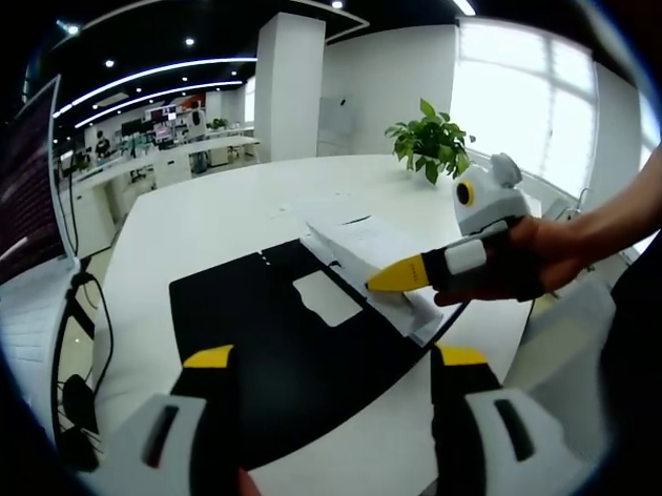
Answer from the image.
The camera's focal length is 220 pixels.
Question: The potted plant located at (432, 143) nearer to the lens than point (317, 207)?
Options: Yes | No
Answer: No

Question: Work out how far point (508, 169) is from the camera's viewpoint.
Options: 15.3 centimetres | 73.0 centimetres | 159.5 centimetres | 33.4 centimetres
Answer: 15.3 centimetres

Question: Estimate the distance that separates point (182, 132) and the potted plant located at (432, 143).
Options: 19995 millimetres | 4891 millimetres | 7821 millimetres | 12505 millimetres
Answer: 4891 millimetres

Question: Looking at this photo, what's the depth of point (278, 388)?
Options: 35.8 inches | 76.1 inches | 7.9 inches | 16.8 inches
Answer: 7.9 inches

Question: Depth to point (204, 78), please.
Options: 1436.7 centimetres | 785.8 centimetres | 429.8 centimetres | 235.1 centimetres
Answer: 429.8 centimetres

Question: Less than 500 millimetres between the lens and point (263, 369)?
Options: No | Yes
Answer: Yes

